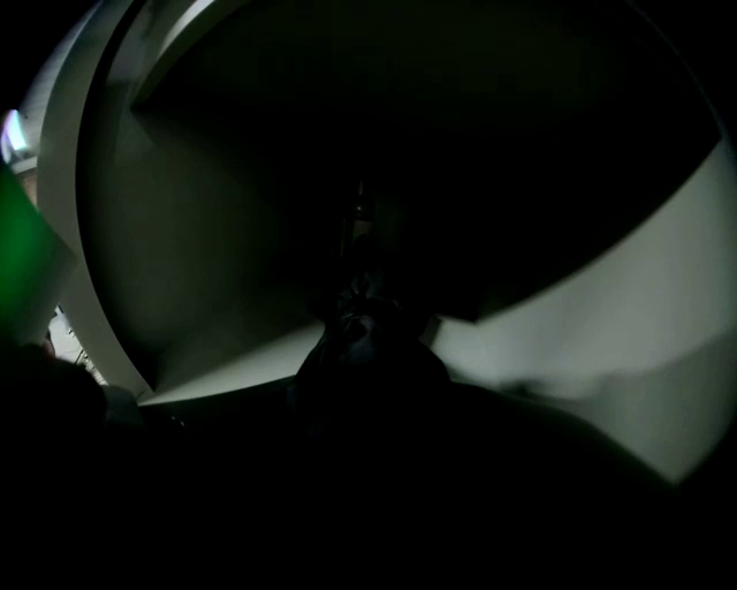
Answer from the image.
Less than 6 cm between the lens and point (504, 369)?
nope
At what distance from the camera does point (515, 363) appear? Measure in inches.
~4.6 in
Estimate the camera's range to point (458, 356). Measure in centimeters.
~16.2 cm
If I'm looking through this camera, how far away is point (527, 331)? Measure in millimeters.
~112 mm
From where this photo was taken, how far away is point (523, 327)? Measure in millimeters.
~119 mm
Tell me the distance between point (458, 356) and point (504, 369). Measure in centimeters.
~4.7 cm
